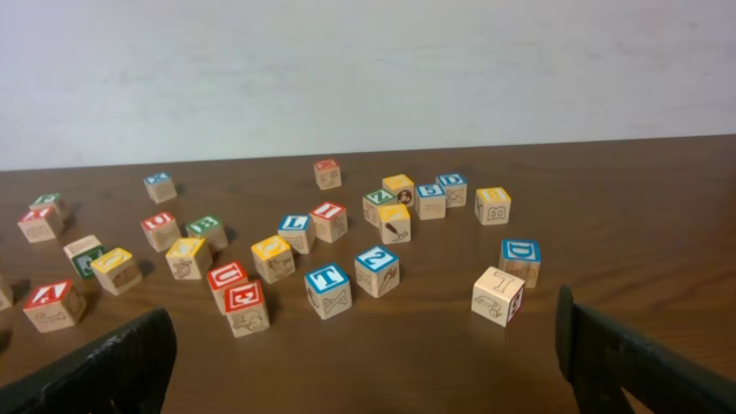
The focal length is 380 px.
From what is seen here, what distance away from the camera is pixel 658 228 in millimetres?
402

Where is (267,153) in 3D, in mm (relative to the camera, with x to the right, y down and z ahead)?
(-169, -89, 634)

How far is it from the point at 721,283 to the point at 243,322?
16.08 inches

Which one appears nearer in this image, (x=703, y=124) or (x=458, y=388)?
(x=458, y=388)

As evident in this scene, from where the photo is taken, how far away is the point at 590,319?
8.7 cm

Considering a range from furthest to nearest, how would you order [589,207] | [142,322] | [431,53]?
[431,53]
[589,207]
[142,322]

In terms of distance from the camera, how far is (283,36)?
53.9 centimetres

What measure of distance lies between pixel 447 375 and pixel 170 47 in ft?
1.87

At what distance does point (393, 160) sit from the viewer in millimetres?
591

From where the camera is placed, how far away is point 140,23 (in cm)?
53.5

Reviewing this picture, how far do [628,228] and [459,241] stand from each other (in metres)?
0.18

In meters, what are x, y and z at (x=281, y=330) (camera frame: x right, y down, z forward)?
(-0.072, 0.103, 0.316)

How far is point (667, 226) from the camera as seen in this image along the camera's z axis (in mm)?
405

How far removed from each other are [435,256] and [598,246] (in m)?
0.16

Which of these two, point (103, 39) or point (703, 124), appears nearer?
point (103, 39)

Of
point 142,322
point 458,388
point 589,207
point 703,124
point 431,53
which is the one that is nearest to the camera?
point 142,322

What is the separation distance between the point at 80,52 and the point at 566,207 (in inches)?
28.10

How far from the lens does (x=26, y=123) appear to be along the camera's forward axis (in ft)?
2.03

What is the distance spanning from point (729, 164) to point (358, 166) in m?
0.51

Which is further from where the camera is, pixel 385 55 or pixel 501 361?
pixel 385 55

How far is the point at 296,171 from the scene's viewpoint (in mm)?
578

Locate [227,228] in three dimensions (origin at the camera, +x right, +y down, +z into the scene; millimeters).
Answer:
(-169, 26, 456)

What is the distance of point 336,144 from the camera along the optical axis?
2.042 ft
